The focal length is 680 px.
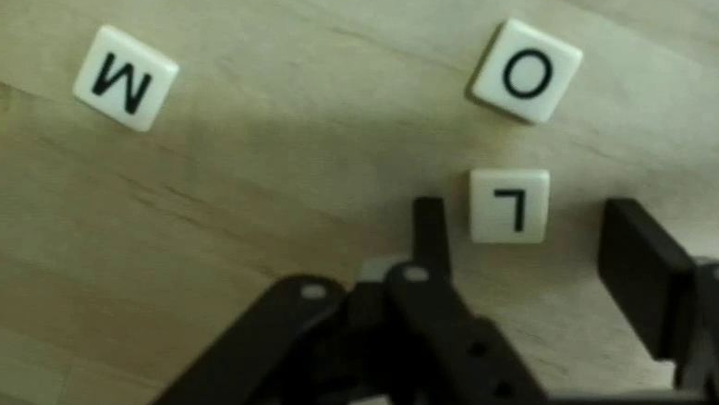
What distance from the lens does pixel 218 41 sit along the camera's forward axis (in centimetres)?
15.4

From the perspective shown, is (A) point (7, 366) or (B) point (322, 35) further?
(A) point (7, 366)

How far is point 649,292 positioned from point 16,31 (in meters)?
0.149

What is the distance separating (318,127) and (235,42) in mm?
27

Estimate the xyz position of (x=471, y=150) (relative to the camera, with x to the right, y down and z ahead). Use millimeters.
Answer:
(27, -13, 160)

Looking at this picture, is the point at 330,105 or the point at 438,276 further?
the point at 330,105

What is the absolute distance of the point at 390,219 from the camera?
0.559 feet

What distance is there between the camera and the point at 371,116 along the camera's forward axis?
159 millimetres

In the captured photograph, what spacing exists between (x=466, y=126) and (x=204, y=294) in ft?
0.274

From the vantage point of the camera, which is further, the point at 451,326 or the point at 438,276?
the point at 438,276

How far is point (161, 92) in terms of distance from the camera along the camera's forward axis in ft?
0.516

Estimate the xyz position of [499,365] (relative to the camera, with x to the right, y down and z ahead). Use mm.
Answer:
(19, 22, 93)

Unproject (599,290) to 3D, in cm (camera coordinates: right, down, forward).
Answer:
(6.2, 2.3, 17.4)

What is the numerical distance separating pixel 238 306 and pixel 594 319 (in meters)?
0.095

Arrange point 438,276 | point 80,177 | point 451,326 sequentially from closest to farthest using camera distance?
point 451,326 → point 438,276 → point 80,177

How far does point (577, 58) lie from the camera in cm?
14.6

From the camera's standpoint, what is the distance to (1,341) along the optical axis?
0.648ft

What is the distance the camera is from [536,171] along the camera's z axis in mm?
161

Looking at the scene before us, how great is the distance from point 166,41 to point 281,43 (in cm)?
2.6

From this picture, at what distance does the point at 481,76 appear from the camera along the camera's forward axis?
5.90 inches

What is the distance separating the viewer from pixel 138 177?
171 millimetres

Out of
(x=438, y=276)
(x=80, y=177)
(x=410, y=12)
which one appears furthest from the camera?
(x=80, y=177)
